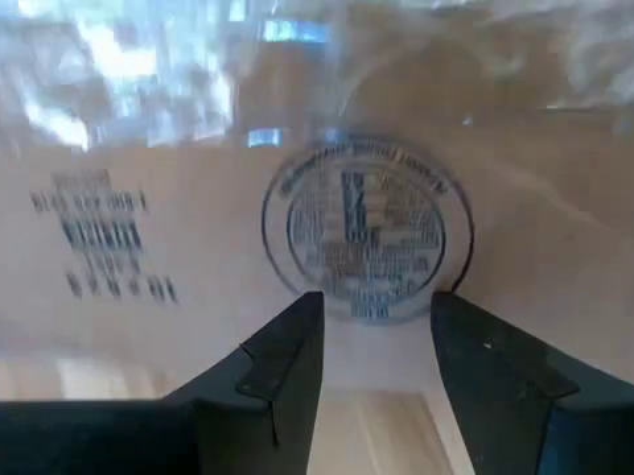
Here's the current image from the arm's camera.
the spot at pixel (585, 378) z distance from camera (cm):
6.0
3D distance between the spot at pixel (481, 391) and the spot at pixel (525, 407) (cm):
1.5
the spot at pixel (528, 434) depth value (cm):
6.1
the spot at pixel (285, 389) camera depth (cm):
6.4
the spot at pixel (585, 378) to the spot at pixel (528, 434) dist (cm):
1.2
